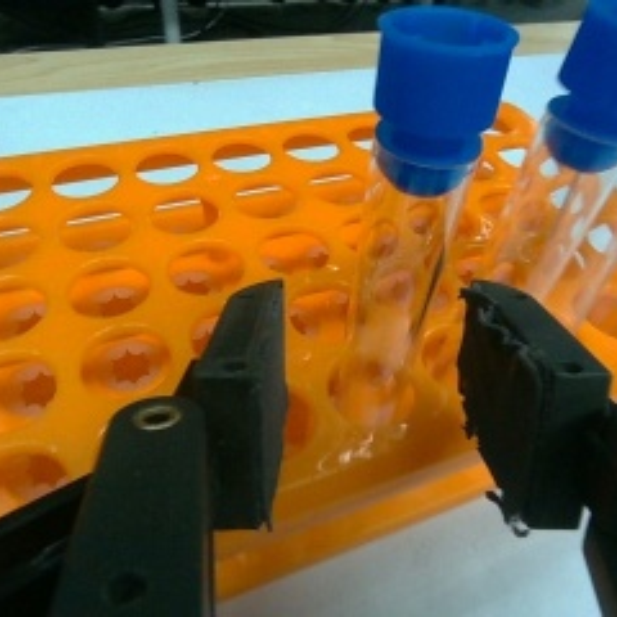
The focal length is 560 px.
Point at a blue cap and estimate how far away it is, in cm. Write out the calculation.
Location: (438, 83)
Edges: (375, 98), (496, 103)
Apparent size = sqrt((496 - 375)^2 + (103 - 98)^2) = 121 px
Real size ≈ 1.6 cm
Distance = focal length * real size / apparent size = 560 * 1.6 / 121 = 7.4 cm
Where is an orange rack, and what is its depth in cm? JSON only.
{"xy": [8, 289], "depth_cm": 12.7}
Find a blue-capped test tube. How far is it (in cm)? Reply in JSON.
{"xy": [435, 32], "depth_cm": 7.4}
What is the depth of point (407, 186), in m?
0.080
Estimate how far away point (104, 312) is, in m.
0.131
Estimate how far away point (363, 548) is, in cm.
14.0
